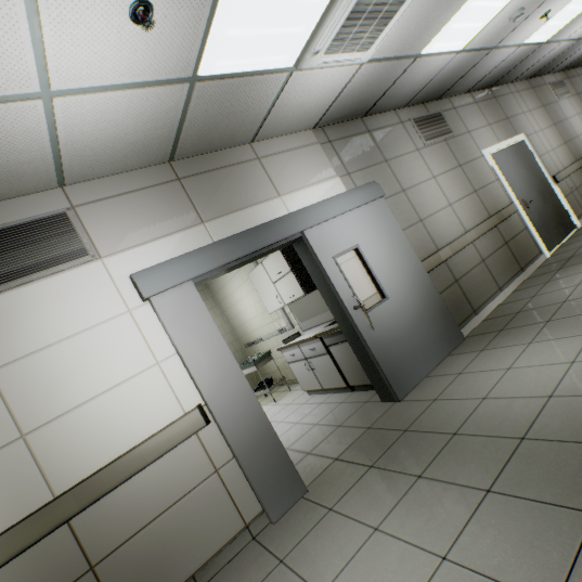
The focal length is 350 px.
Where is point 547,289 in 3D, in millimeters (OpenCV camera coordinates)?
(3357, -1, 4801)

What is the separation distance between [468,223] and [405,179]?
1297 millimetres

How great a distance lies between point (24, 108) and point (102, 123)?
51 cm

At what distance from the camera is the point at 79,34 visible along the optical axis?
180cm

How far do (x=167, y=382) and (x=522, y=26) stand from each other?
6.62 meters

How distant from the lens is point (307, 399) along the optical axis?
5.64m

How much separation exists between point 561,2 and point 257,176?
5.10 m

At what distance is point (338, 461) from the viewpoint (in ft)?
10.6

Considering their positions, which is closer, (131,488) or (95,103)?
(95,103)

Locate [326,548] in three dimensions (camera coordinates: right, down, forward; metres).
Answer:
(0.23, 1.68, 2.23)

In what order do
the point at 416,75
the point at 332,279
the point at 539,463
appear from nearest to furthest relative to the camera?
the point at 539,463
the point at 332,279
the point at 416,75

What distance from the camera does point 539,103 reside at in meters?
8.36

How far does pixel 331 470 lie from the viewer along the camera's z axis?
3.13 metres

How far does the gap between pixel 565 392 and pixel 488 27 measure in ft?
14.8

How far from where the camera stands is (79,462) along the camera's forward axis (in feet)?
7.65

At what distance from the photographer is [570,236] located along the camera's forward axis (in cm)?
697

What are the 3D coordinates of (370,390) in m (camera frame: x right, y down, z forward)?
(1.02, 1.31, 4.57)

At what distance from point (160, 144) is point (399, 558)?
3.46 meters

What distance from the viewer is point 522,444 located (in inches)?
89.8

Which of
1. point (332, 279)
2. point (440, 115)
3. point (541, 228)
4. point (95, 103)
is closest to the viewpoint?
point (95, 103)

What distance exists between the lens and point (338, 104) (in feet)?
14.0

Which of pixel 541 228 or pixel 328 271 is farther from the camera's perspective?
pixel 541 228
